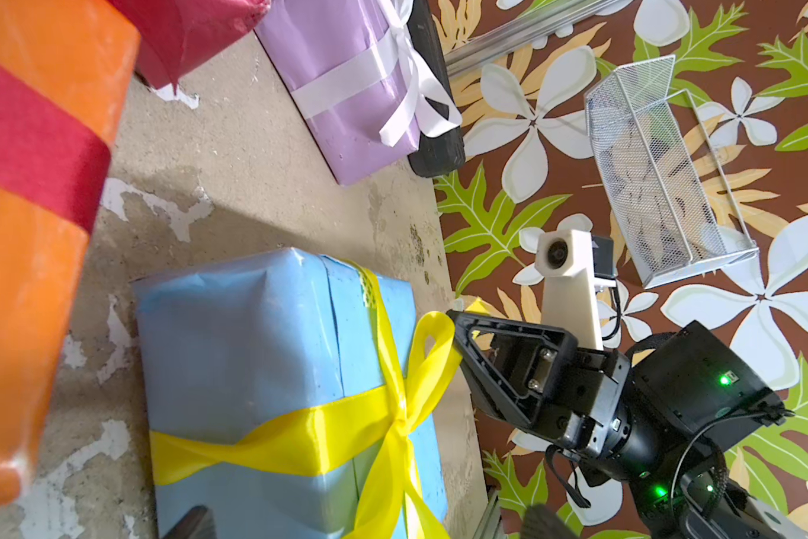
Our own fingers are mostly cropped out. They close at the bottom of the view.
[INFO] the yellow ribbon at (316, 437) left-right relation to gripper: Left.
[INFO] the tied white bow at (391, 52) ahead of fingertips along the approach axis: 29 cm.
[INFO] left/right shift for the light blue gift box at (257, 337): Left: 4 cm.
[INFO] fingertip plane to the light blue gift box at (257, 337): 5 cm.
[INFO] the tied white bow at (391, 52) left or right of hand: Right.
